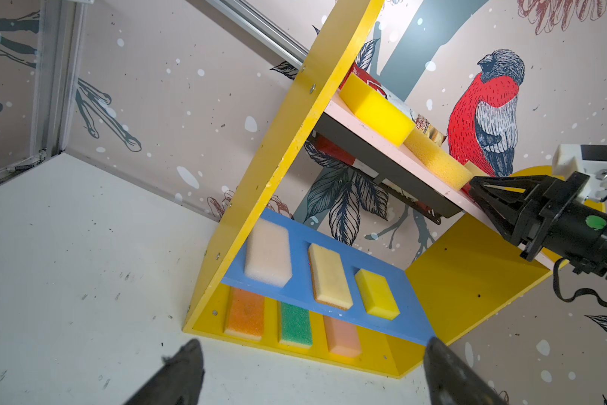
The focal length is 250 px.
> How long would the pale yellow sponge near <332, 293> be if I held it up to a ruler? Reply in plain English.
It measures roughly 11.2 cm.
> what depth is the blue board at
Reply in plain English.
53.0 cm, roughly.
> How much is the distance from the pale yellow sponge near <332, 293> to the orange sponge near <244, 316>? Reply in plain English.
16.7 cm or so.
